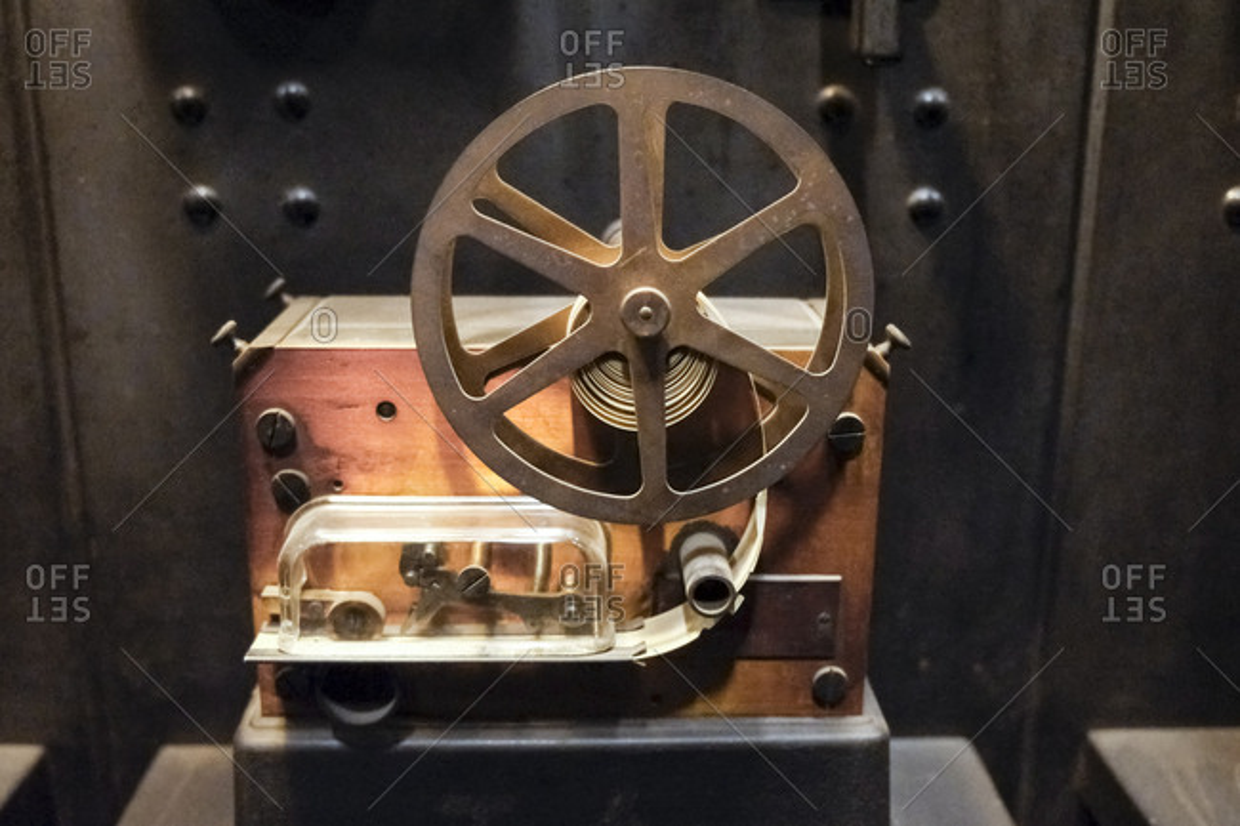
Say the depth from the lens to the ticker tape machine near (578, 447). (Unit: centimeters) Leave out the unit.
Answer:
78.1
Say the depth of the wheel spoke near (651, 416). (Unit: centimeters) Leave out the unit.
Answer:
74.0
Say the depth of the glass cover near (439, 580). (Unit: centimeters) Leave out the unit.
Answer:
77.4
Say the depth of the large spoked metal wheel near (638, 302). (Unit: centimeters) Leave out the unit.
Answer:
72.3
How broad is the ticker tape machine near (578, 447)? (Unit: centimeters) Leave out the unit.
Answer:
24.3
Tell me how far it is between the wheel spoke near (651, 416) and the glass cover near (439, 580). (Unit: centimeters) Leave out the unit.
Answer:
11.4
